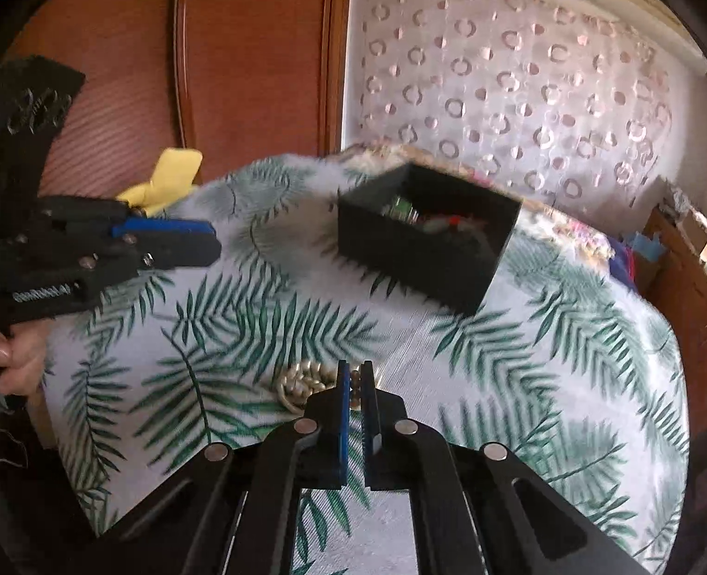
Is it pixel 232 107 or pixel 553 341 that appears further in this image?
pixel 232 107

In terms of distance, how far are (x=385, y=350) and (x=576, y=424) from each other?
0.491 feet

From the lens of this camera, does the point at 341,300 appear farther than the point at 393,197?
No

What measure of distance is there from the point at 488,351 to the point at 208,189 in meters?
0.407

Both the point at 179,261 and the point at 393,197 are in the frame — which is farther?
the point at 393,197

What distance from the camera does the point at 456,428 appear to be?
0.467 feet

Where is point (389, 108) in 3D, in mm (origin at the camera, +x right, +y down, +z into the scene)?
(272, -1384, 1883)

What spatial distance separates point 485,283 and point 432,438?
0.131m

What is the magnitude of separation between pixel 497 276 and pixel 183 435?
0.275 m

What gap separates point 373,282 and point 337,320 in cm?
4.8

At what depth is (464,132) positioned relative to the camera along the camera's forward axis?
67.16 inches

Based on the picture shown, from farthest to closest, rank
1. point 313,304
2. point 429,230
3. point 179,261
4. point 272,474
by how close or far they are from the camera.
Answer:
point 313,304 → point 429,230 → point 179,261 → point 272,474

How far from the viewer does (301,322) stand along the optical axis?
196 millimetres

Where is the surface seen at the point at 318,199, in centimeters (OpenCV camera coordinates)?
(-4.1, -10.5, 32.9)

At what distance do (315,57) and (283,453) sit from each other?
1398mm

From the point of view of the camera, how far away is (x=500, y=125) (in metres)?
1.528

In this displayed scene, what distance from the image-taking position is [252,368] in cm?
16.8

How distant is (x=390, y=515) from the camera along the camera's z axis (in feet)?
0.353

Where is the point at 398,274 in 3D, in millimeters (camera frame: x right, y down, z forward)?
(35, -10, 223)

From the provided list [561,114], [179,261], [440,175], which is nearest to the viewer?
[179,261]

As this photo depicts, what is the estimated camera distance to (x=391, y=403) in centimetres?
9.4

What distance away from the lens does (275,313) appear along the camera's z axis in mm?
202

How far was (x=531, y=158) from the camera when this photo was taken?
1.531 m
